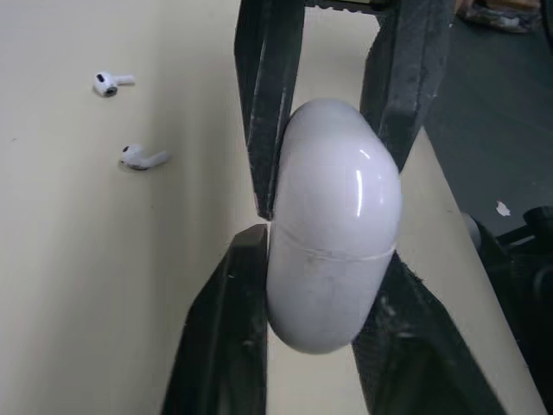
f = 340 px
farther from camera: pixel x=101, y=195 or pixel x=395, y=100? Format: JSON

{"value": "pixel x=101, y=195"}

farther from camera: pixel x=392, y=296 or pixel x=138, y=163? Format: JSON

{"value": "pixel x=138, y=163"}

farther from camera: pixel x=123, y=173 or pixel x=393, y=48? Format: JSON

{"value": "pixel x=123, y=173"}

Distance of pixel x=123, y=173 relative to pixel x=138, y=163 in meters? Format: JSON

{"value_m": 0.011}

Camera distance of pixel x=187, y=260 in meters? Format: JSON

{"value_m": 0.193}

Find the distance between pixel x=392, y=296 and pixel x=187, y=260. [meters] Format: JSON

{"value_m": 0.150}

